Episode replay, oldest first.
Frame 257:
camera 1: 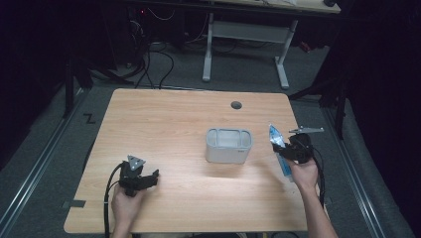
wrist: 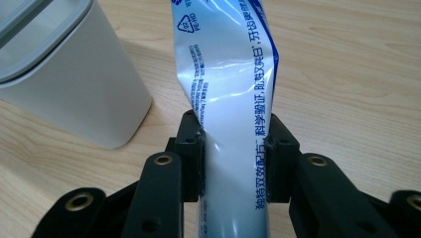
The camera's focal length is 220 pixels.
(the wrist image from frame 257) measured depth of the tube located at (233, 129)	7.6cm.
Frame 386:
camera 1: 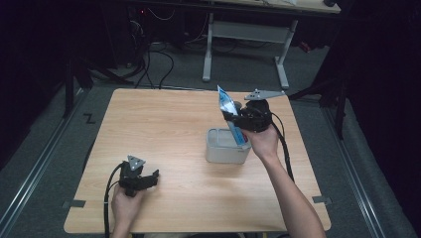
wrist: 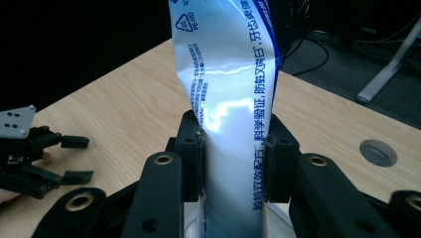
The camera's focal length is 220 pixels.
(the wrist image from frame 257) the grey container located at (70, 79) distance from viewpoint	11.7cm.
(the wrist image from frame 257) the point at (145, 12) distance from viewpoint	27.5cm.
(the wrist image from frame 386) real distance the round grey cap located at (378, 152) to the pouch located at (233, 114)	36.9cm.
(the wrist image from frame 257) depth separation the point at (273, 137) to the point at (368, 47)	14.3cm.
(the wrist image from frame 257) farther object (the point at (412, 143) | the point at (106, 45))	The point at (412, 143).
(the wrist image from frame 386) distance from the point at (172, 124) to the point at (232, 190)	32.9cm.
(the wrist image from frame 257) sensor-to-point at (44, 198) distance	18.8cm.
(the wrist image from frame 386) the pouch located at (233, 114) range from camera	7.8cm.
